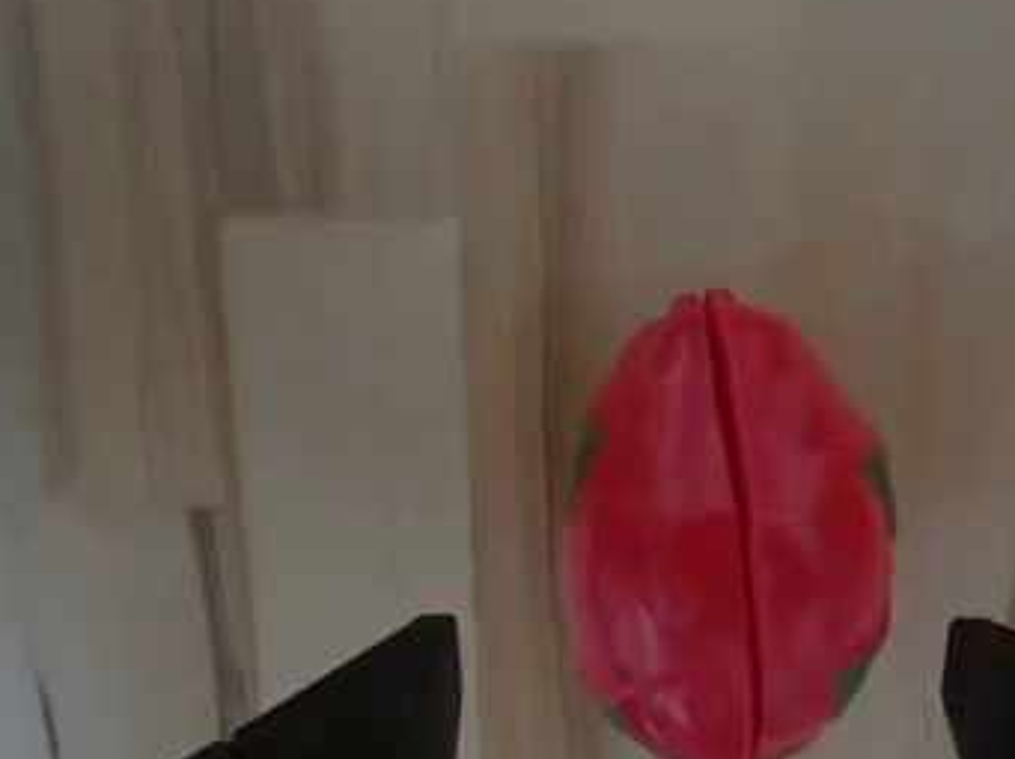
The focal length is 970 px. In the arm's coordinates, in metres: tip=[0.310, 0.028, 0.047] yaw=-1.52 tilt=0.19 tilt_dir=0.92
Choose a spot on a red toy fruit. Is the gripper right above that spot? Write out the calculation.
Red toy fruit: pixel (727, 546)
Spot straight below the gripper: (709, 643)
Error right in the image ≈ 0.002 m
Error up in the image ≈ 0.013 m
Image right, in the arm's axes = (cos(yaw), sin(yaw)) = (cos(-1.52), sin(-1.52)) = (0.051, -0.999)
Image up, in the arm's axes = (-sin(yaw), cos(yaw)) = (0.999, 0.051)
Move = error right * image right + error up * image up = 0.002 * (0.051, -0.999) + 0.013 * (0.999, 0.051) = (0.013, -0.001) m
Goal = tip + move = (0.310, 0.028) + (0.013, -0.001) = (0.323, 0.027) m
Distance to move = sqrt(0.013^2 + (-0.001)^2) = 0.013 m
Lined up (within 0.02 m)? 0.013 < 0.02, so yes
